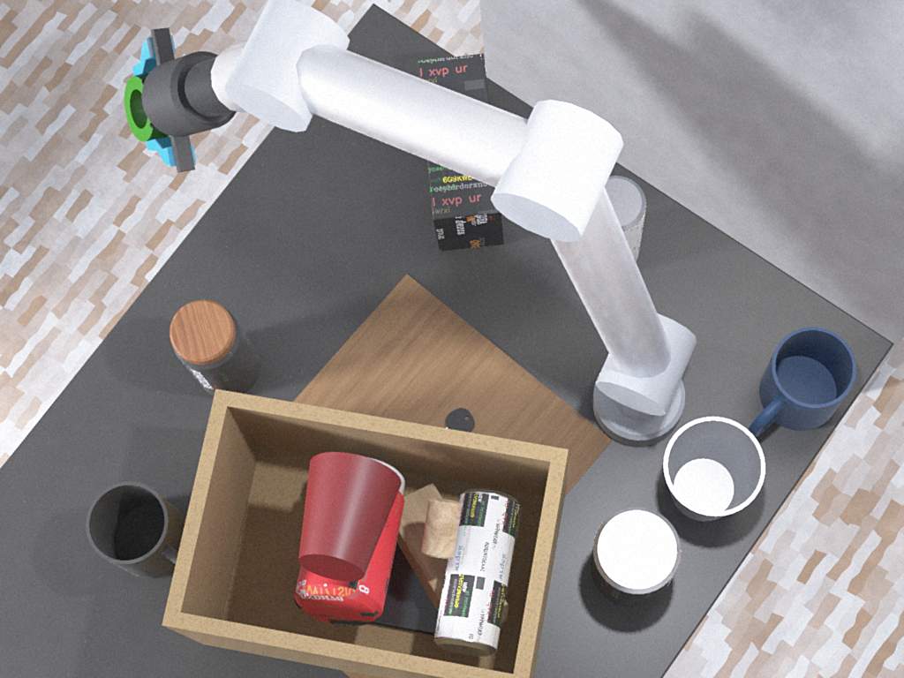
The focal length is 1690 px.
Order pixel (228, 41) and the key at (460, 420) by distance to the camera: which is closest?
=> The key at (460, 420).
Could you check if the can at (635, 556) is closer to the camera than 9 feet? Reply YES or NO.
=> YES.
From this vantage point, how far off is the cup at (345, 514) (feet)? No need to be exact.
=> About 4 feet.
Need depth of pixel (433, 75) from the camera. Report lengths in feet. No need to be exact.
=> About 5 feet.
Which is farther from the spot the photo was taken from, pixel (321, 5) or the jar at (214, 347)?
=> Pixel (321, 5).
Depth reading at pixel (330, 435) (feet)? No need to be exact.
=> About 5 feet.
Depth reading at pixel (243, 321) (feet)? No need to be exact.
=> About 5 feet.
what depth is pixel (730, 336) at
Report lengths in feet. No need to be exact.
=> About 5 feet.
